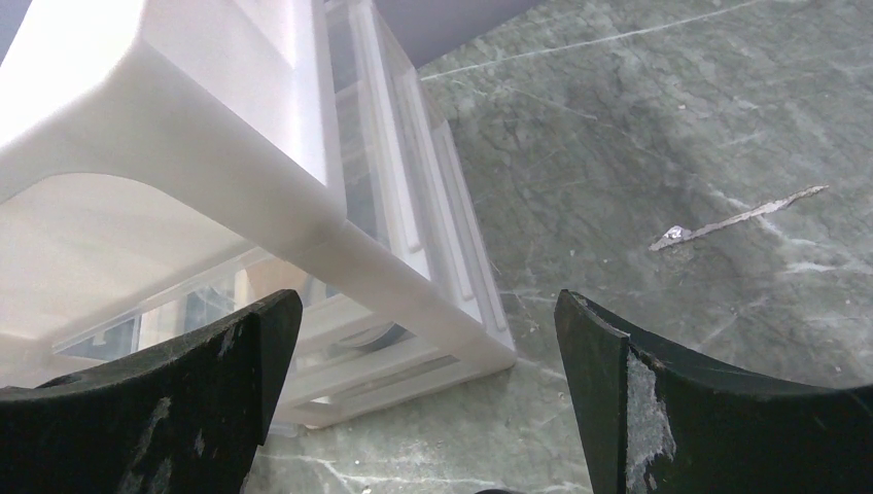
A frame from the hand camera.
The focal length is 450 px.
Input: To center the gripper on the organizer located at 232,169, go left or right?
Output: left
